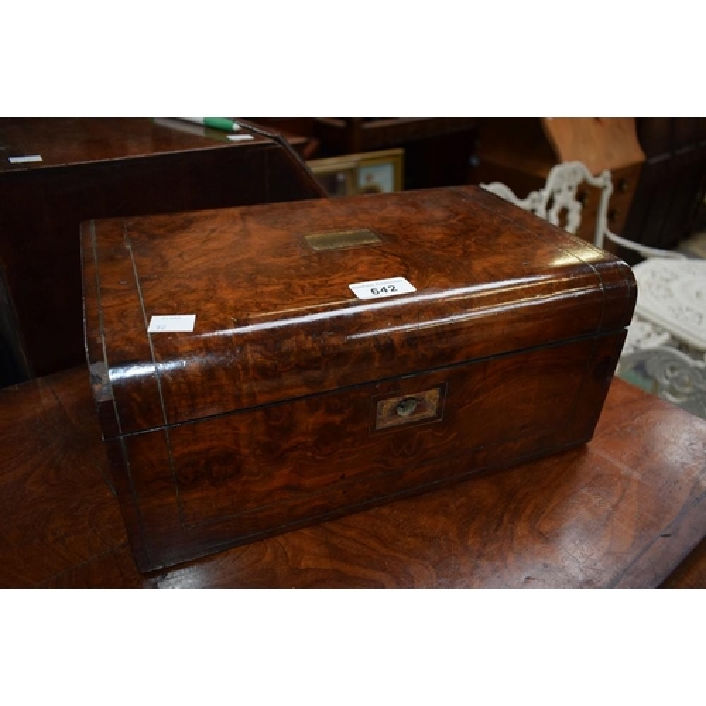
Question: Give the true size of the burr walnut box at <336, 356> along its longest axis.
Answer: Around 0.330 m, longest side.

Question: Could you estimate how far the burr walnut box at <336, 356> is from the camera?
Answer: That's 0.541 m.

